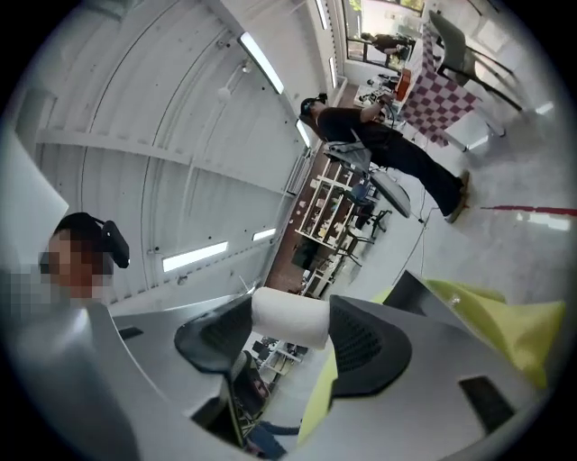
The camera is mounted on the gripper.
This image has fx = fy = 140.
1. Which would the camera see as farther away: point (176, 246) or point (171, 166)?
Point (176, 246) is the farther one.
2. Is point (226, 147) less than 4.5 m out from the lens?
Yes.
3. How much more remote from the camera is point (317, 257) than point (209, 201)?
My estimate is 2.90 m.
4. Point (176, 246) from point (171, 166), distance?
roughly 1.23 m
